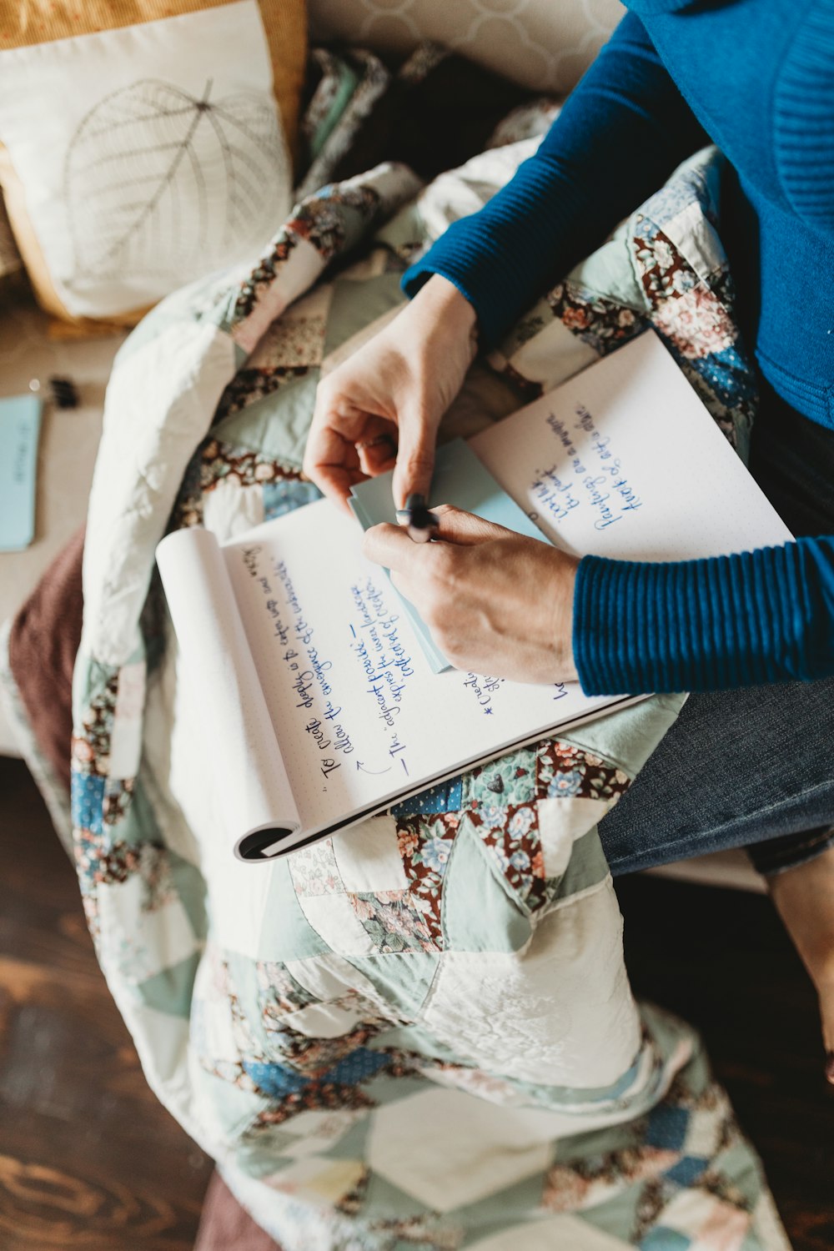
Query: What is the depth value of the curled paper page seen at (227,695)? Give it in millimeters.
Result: About 548 millimeters.
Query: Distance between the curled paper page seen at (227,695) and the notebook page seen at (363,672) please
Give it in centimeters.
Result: That's roughly 7.0 centimeters.
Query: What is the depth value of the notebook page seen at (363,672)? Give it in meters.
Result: Depth: 0.563 meters.
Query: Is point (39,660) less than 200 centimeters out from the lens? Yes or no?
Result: Yes
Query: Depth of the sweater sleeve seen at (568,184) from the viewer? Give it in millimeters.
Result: It's about 616 millimeters away.
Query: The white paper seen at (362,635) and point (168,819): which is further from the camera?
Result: Point (168,819), I'd say.
